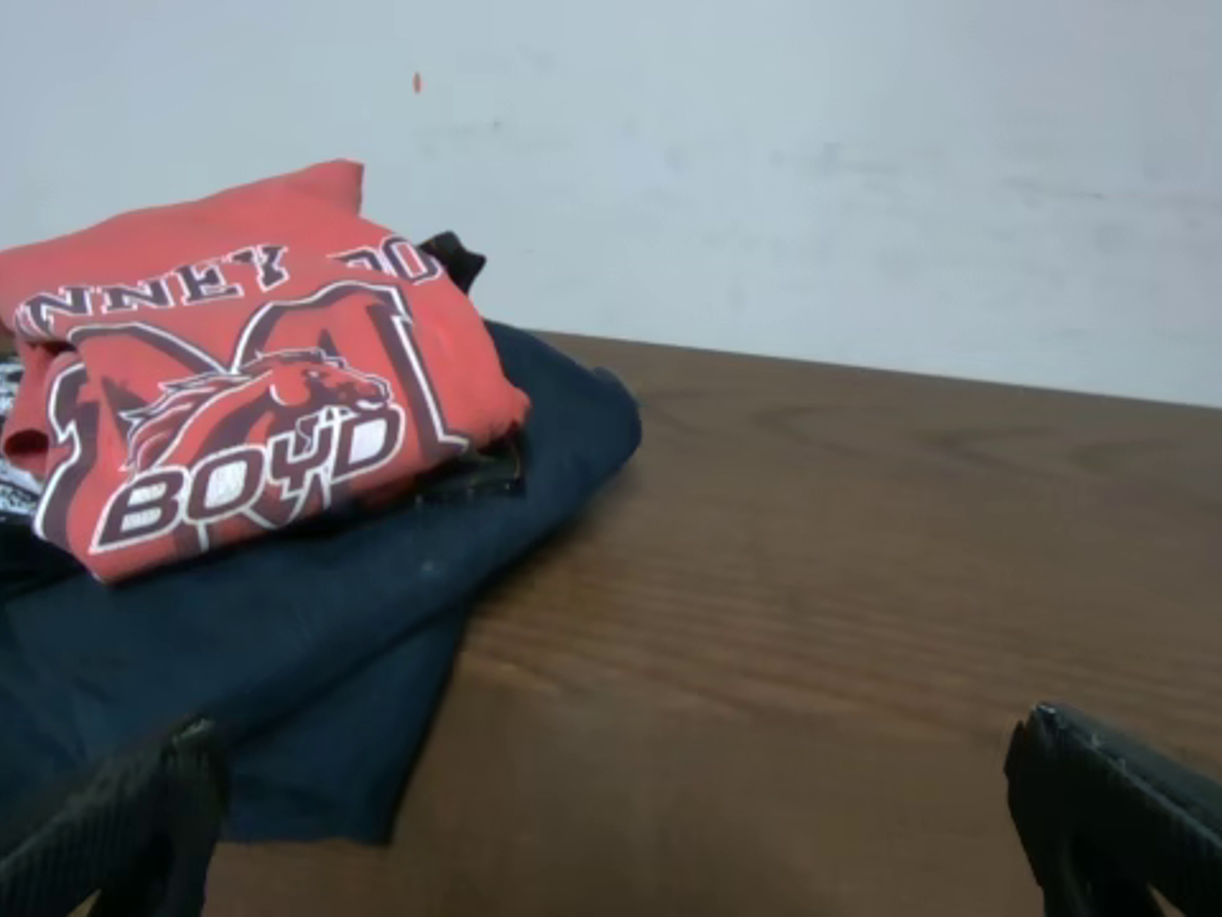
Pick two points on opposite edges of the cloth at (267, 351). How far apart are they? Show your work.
True size ~ 15.9 cm
Edges: (7, 432), (462, 292)
Size in pixels = sqrt((462 - 7)**2 + (432 - 292)**2) = 476 px
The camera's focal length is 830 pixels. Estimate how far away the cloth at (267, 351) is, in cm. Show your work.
Depth = focal length * true size / size in pixels = 830 * 15.9 / 476 = 27.7 cm
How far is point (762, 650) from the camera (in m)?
0.350
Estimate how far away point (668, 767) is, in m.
0.296
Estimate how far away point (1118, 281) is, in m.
0.564
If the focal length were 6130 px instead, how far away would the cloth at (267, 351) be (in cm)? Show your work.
Depth = focal length * true size / size in pixels = 6130 * 15.9 / 476 = 204.8 cm
